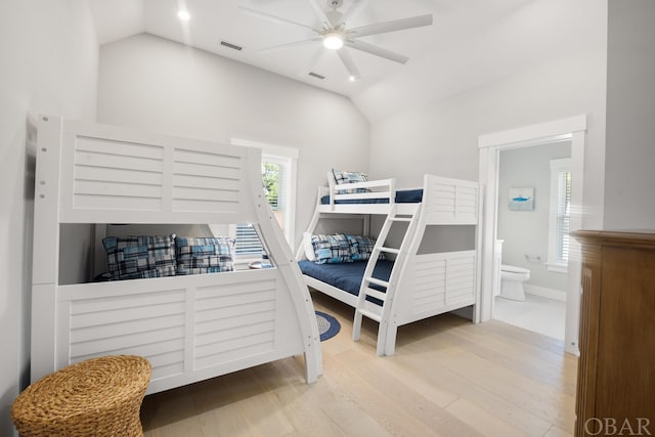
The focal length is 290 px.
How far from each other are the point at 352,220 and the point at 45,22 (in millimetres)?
3589

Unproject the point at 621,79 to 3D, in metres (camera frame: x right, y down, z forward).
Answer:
(1.48, -0.70, 1.46)

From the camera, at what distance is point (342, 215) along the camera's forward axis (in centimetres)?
425

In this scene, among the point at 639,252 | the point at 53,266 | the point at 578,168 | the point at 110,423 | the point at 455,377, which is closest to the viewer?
the point at 639,252

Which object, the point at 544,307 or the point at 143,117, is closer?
the point at 143,117

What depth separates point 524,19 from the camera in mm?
2482

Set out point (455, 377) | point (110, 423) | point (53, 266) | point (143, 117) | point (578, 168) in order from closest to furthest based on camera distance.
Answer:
point (110, 423) → point (53, 266) → point (455, 377) → point (578, 168) → point (143, 117)

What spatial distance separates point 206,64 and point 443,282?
343cm

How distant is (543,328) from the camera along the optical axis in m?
3.01

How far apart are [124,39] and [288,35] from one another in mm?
1584

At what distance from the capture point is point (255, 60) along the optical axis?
3463 millimetres

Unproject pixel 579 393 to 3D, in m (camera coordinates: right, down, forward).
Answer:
(0.83, 0.58, 0.96)

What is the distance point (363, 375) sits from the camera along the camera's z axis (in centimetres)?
205

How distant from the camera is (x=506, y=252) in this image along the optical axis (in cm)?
471

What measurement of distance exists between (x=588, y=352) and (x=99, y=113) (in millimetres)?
3722

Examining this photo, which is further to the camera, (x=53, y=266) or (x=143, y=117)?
(x=143, y=117)

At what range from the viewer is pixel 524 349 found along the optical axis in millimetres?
2488

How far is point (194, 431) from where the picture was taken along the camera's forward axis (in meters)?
1.48

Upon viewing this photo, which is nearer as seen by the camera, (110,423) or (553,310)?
(110,423)

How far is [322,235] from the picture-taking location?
376cm

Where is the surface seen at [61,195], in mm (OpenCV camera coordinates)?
(-1144, -97, 1256)

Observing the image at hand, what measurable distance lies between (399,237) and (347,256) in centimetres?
81

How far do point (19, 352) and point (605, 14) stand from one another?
4.04 metres
